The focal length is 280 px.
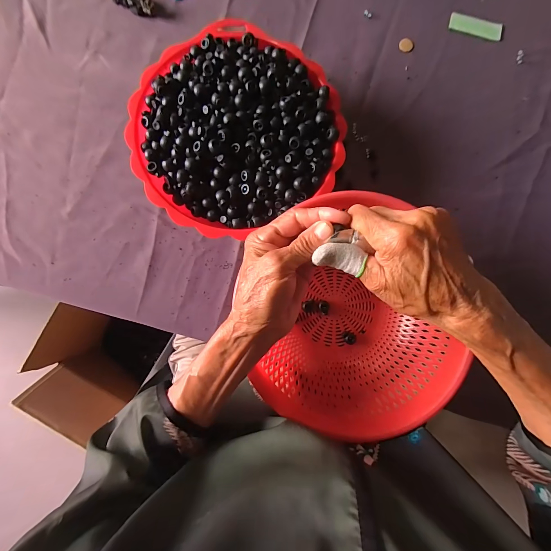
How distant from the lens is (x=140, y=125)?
1.035 feet

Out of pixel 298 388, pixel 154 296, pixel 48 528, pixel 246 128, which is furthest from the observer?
pixel 154 296

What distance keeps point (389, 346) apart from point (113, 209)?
418 mm

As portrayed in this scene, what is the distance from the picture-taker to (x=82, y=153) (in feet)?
1.243

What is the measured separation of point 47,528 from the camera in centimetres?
20.1

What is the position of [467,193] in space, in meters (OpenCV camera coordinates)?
(0.281, -0.122, 0.414)

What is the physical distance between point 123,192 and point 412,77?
449mm

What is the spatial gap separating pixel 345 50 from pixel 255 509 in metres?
0.537

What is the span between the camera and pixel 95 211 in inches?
14.91

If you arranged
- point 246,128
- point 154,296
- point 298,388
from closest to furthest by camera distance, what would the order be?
point 246,128 < point 298,388 < point 154,296

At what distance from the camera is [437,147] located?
0.405 meters

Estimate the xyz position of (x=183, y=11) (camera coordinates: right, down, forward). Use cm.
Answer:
(-13.4, -38.4, 38.9)

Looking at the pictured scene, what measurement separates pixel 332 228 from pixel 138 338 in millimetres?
752

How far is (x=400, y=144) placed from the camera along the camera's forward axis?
0.399 m

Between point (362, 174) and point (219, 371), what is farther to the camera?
point (362, 174)

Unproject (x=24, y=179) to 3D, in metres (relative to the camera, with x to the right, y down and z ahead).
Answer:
(-0.344, -0.132, 0.375)

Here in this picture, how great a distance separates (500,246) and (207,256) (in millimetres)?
427

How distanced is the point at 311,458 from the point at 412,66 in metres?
0.514

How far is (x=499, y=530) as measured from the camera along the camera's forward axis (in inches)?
8.17

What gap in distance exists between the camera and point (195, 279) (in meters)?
0.389

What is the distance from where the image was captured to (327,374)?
0.380 meters

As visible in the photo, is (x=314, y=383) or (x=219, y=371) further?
(x=314, y=383)

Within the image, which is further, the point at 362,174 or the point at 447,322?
the point at 362,174
